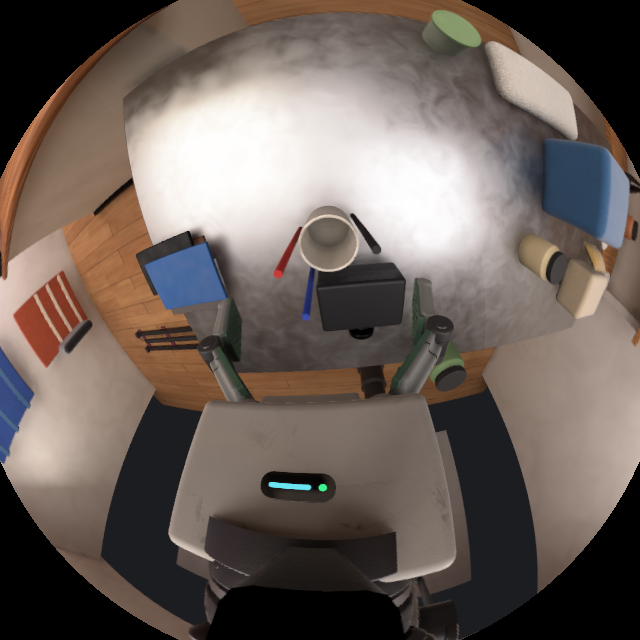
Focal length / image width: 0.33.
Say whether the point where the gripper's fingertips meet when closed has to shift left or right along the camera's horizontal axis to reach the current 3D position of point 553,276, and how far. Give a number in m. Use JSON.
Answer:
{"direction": "right", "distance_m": 0.554}

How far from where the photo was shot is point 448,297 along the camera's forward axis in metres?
0.475

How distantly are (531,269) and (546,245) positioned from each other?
0.273 feet

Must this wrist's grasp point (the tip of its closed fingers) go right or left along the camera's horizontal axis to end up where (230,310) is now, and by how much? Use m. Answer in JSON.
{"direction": "left", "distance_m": 0.066}

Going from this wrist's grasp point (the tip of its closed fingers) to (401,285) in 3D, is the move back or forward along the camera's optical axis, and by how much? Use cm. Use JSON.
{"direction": "forward", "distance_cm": 20.7}

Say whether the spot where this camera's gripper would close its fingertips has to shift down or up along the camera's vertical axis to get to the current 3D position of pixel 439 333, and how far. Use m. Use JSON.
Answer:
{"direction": "down", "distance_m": 0.022}

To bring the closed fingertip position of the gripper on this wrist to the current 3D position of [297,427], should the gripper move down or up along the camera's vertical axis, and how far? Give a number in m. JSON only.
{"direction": "down", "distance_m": 0.046}

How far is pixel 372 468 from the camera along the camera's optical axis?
0.138 feet

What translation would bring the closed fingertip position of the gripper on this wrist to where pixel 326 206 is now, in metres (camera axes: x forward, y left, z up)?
(0.195, -0.010, 0.195)

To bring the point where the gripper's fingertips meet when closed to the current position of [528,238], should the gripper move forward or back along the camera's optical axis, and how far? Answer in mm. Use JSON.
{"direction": "forward", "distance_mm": 166}

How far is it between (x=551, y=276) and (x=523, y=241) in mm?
124

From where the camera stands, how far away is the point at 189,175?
0.309m

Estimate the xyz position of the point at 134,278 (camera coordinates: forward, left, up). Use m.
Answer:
(1.339, 1.653, 0.370)

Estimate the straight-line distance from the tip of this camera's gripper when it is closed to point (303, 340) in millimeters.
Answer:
427

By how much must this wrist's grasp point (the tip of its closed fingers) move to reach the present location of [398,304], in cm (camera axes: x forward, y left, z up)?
(23.2, -15.1, 1.5)

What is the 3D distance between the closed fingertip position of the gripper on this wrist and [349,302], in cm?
24.0

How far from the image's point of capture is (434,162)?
28.8 cm

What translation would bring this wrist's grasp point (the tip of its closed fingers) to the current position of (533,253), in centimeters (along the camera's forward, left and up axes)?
(15.2, -52.6, 14.9)

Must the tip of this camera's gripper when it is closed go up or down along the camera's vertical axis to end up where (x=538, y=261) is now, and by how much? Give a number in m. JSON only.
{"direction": "up", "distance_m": 0.126}

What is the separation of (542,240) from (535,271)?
0.085 metres
